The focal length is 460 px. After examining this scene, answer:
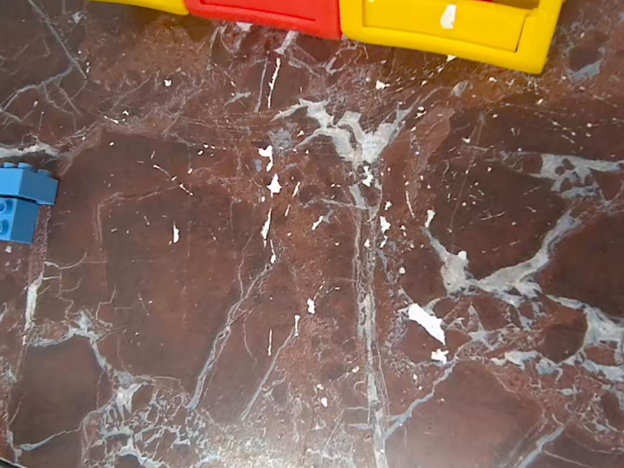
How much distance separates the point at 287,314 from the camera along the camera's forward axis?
0.303 metres

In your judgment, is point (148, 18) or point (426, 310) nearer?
point (426, 310)

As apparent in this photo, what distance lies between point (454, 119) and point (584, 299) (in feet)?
0.401

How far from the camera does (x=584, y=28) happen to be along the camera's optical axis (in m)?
0.262

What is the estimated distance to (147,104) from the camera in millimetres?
377

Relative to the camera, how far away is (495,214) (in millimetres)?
264

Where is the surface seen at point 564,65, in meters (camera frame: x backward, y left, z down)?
(-0.263, -0.148, -0.092)

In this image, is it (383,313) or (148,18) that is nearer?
(383,313)

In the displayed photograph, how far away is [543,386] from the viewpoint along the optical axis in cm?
24.1

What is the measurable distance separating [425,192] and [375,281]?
2.35 inches

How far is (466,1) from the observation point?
244 mm

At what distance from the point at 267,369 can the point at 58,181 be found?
23.7cm

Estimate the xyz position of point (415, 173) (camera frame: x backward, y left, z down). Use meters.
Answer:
(-0.286, -0.065, -0.035)

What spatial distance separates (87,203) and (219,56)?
0.151 meters

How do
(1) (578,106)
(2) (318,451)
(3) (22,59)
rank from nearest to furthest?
(1) (578,106) < (2) (318,451) < (3) (22,59)

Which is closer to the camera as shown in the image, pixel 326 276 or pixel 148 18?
pixel 326 276

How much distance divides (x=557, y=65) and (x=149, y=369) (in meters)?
0.324

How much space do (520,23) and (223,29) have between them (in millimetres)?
218

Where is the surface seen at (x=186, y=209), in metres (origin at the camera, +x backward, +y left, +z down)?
(-0.347, 0.089, -0.016)

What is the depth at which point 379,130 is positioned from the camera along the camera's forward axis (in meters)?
0.300

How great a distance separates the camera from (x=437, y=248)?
274 mm

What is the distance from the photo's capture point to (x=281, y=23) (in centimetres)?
30.4

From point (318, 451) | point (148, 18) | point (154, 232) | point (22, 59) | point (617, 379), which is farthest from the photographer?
point (22, 59)
